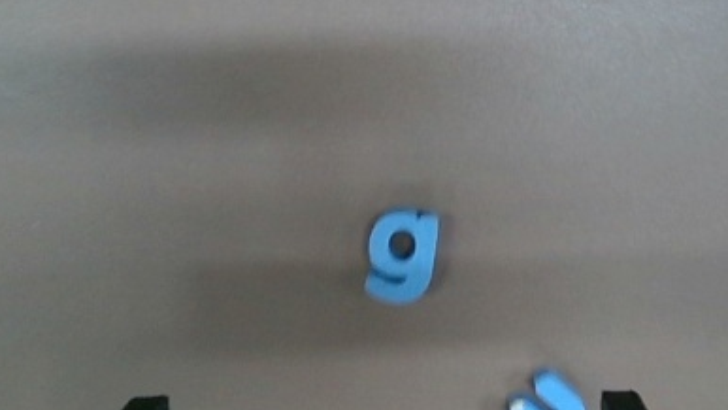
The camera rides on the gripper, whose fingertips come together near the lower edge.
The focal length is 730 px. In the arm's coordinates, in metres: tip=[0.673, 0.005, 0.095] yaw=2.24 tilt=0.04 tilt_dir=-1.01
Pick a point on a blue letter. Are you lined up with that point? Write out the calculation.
Blue letter: pixel (398, 280)
Going straight down, the gripper lands at: (411, 280)
Error right in the image ≈ -0.006 m
Error up in the image ≈ -0.001 m
Image right, in the arm's axes = (cos(yaw), sin(yaw)) = (cos(2.24), sin(2.24)) = (-0.620, 0.784)
Image up, in the arm's axes = (-sin(yaw), cos(yaw)) = (-0.784, -0.620)
Move = error right · image right + error up · image up = -0.006 · (-0.620, 0.784) + (-0.001) · (-0.784, -0.620) = (0.005, -0.004) m
Target = tip + move = (0.673, 0.005) + (0.005, -0.004) = (0.678, 0.001) m
Length of the move = √(0.005² + (-0.004)²) = 0.006 m
Lined up (within 0.02 m)? 0.006 < 0.02, so yes
